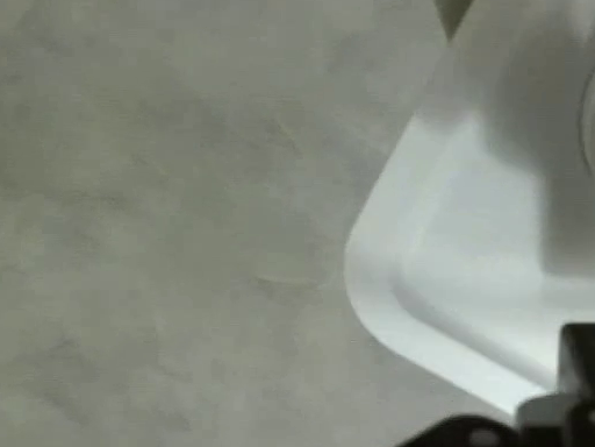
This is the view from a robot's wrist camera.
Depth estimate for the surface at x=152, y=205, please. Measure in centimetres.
42.2 centimetres.
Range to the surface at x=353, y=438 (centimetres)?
44.7 centimetres.
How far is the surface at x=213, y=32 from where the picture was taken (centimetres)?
37.8 centimetres.
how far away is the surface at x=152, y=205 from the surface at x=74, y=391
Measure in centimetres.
12.8 centimetres.
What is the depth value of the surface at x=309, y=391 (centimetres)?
44.2 centimetres.
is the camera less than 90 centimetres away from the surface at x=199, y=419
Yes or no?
Yes.
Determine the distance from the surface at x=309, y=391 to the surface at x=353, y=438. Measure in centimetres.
3.6 centimetres.
